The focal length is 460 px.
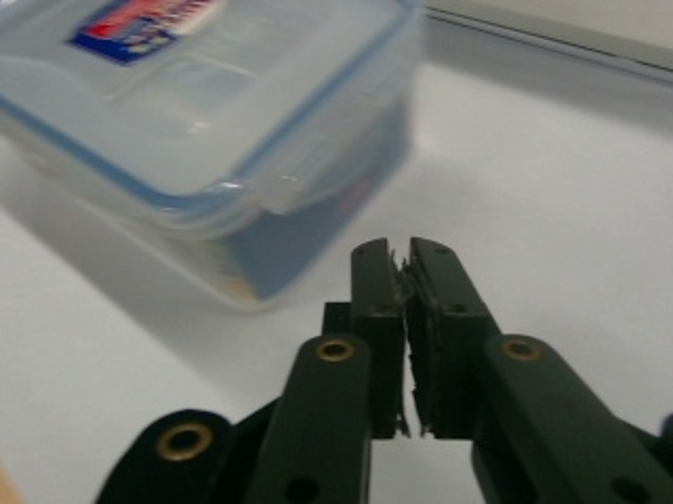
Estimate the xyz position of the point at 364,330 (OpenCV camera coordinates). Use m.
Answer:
(0.005, 0.014, 0.079)

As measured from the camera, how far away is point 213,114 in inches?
5.85

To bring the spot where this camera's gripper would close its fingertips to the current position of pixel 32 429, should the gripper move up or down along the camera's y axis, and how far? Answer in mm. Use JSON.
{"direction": "down", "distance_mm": 59}

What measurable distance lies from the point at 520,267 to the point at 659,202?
0.067m

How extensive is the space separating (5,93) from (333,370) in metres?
0.177

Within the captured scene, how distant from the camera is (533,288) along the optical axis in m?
0.170

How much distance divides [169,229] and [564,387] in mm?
109

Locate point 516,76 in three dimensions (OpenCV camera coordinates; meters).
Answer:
(0.097, -0.094, 0.239)

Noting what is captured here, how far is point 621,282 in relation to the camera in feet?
0.543

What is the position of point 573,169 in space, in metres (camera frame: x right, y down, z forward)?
(0.106, -0.037, 0.198)

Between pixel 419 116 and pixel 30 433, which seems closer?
pixel 30 433

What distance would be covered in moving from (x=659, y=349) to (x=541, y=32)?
0.597 ft

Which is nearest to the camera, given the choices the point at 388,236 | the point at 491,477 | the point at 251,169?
the point at 491,477

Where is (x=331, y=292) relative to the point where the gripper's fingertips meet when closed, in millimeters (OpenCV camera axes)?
(-17, 10, 72)

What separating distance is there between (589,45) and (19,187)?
1.025 feet

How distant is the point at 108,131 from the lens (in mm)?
152

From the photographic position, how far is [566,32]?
0.236 metres

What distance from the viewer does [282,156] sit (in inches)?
5.38

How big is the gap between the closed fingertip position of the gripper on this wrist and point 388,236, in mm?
85

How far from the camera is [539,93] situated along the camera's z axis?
230 millimetres

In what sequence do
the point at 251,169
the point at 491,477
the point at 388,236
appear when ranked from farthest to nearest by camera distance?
the point at 388,236 > the point at 251,169 > the point at 491,477

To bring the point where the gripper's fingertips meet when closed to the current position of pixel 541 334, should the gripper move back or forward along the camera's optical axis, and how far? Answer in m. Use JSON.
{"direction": "forward", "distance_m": 0.048}

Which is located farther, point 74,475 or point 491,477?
point 74,475

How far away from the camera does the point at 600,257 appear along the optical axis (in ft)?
0.566

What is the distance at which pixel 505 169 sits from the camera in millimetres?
205

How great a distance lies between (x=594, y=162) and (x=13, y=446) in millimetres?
259

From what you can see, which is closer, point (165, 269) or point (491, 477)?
point (491, 477)
